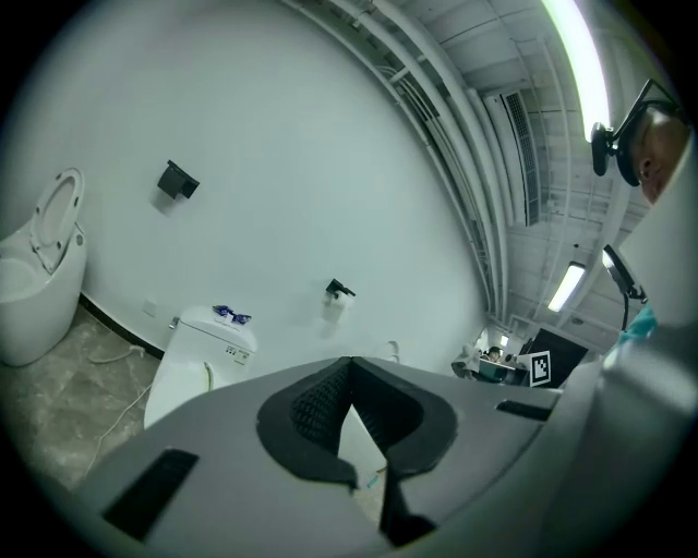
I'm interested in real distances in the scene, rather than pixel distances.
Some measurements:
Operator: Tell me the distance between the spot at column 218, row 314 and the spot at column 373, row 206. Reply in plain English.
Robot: The estimated distance from the spot at column 373, row 206 to the spot at column 218, row 314 is 1146 millimeters.
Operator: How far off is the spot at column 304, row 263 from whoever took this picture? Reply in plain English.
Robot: The depth of the spot at column 304, row 263 is 1000 millimeters.
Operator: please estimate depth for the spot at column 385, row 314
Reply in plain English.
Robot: Seen from the camera, the spot at column 385, row 314 lies at a depth of 1489 millimeters.
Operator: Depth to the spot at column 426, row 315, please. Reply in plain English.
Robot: The spot at column 426, row 315 has a depth from the camera of 1865 millimeters.
